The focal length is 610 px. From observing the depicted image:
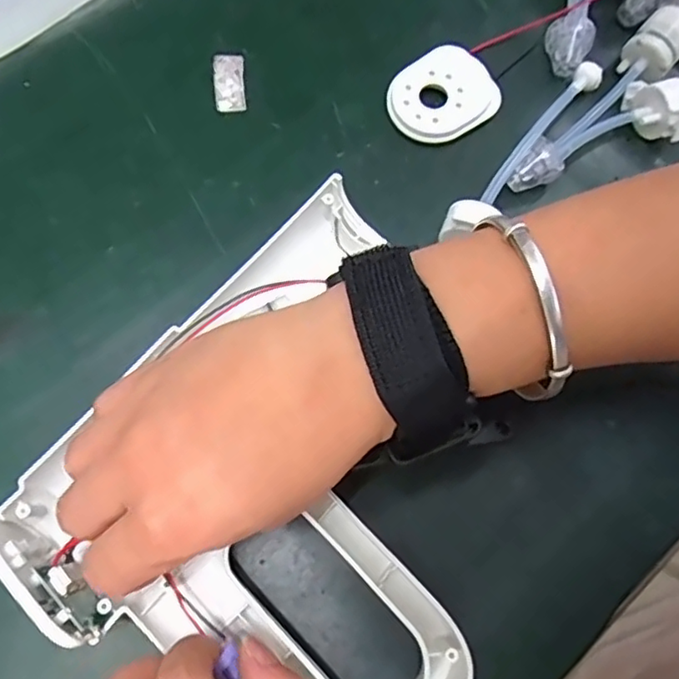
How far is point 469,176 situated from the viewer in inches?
12.37

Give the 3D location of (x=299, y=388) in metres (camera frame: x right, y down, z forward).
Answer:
(-0.012, 0.015, 0.182)

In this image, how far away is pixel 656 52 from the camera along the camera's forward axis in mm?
322

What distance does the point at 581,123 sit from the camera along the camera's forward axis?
0.327 metres

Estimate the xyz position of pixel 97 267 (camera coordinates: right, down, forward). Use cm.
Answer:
(-11.9, -3.5, 29.9)

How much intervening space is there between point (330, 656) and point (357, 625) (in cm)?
1.6

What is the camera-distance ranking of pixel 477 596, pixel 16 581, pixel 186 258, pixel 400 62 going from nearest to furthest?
pixel 16 581, pixel 477 596, pixel 186 258, pixel 400 62

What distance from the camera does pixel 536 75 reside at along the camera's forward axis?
1.089ft

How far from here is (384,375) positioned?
176 mm

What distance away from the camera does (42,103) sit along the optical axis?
0.320 m

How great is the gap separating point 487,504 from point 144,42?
298mm

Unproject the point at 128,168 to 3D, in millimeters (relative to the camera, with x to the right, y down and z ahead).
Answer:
(-110, -89, 316)

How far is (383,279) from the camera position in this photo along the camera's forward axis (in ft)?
0.603

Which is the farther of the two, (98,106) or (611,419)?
(98,106)

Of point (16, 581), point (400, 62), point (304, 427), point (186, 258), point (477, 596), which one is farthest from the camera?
point (400, 62)

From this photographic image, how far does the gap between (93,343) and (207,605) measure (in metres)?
0.129

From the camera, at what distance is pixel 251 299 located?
0.816 feet

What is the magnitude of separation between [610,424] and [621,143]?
0.501 ft

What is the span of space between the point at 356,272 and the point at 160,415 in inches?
2.90

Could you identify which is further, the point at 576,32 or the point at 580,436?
the point at 576,32

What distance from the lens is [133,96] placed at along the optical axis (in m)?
0.323

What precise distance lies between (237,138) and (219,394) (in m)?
0.184

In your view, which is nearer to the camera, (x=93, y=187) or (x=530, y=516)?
(x=530, y=516)
